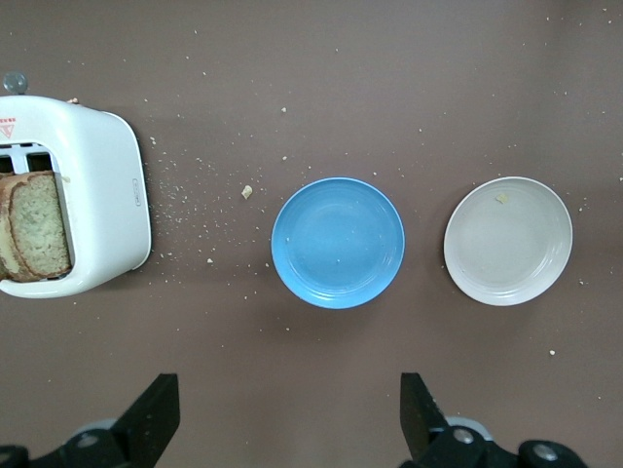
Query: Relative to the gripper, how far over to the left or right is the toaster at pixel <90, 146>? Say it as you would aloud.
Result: twenty-four centimetres left
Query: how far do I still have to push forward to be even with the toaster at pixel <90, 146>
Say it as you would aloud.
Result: twenty-seven centimetres
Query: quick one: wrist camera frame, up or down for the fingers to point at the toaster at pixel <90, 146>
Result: up
